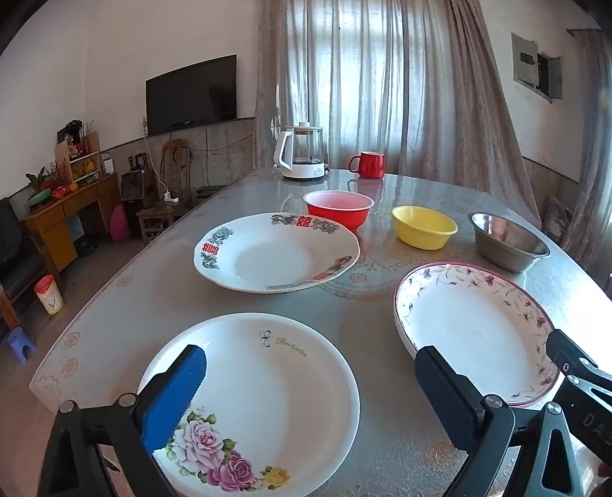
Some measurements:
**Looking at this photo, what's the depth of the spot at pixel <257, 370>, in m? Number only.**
0.176

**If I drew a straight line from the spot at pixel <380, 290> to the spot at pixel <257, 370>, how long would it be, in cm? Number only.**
16.8

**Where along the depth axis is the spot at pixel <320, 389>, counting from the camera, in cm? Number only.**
15.7

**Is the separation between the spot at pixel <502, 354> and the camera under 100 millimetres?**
no

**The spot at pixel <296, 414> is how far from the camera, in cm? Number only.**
14.4

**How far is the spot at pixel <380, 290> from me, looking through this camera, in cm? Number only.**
27.9

